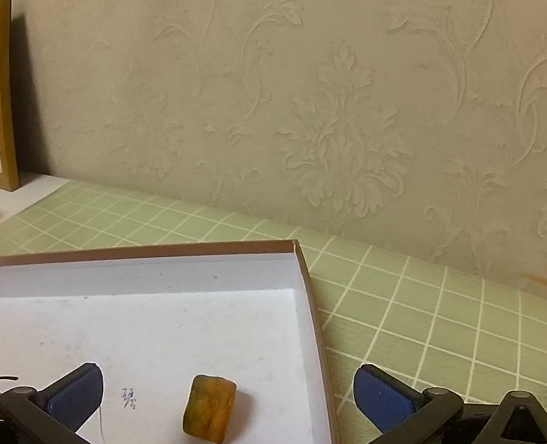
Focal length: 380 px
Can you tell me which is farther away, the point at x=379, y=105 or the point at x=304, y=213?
The point at x=304, y=213.
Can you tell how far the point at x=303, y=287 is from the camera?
0.251 meters.
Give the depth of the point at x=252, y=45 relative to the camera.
0.357 meters.
